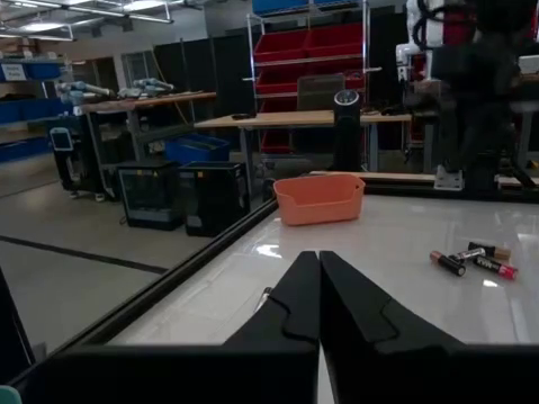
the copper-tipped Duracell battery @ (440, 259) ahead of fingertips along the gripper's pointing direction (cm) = 31
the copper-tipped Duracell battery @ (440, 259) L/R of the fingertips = right
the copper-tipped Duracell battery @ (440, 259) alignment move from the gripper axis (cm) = 19 right, 17 down
